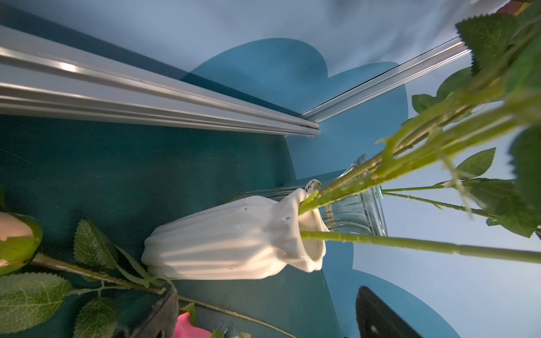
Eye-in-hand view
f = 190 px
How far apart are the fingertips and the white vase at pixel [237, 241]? Looks like 4.6 cm.
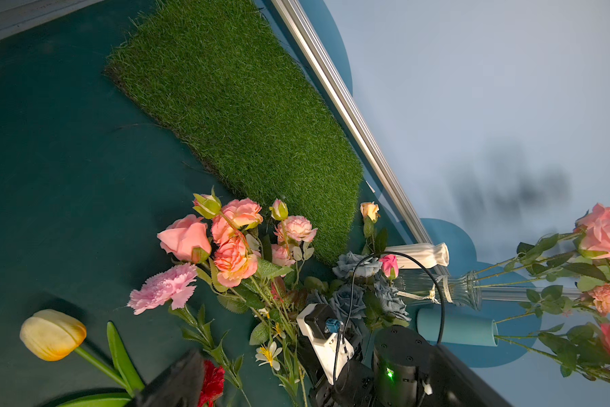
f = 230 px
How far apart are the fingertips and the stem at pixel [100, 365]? Looks like 27.4 cm.
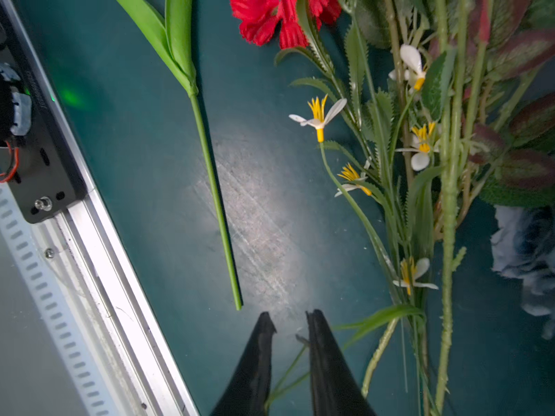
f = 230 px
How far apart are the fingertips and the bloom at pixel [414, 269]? Looks like 10.9 cm.
